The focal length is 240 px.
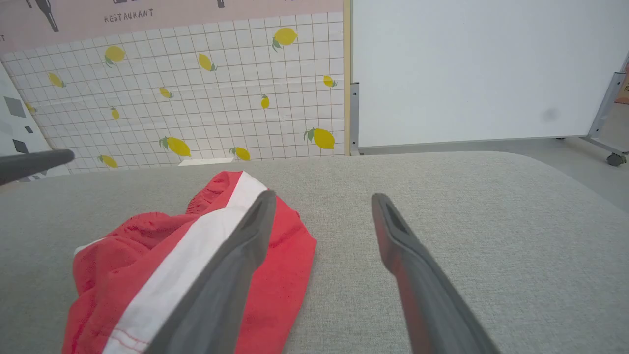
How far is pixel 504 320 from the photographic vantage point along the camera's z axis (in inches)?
6.95

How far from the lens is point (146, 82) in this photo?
0.855m

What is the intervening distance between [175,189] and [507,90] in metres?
1.234

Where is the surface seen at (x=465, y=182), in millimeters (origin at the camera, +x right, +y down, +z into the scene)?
(213, 8, 339)

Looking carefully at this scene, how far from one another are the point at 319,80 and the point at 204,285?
0.850 meters

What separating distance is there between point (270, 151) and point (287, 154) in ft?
0.236

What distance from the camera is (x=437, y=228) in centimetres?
26.0

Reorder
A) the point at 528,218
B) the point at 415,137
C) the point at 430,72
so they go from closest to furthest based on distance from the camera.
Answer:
the point at 528,218 < the point at 430,72 < the point at 415,137

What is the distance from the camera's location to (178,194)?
0.359 m

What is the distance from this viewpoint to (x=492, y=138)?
108.5 centimetres

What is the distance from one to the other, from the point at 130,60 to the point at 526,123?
1593 millimetres

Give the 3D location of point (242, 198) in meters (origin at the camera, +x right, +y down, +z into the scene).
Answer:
(-0.087, 0.027, 0.290)

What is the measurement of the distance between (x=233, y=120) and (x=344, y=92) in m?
0.426

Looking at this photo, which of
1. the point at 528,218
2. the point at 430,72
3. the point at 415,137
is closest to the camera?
the point at 528,218

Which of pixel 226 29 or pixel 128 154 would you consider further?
pixel 128 154

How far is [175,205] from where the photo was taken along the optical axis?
13.13 inches

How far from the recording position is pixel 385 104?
102.9 centimetres

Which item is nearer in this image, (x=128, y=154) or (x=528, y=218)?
(x=528, y=218)

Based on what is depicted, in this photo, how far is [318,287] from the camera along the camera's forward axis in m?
0.210

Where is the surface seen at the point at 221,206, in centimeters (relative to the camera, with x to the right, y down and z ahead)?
(-10.3, 3.4, 26.9)

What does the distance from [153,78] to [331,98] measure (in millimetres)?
637

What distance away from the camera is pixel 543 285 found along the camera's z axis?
19.9cm

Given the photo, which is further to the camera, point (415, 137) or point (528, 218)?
point (415, 137)
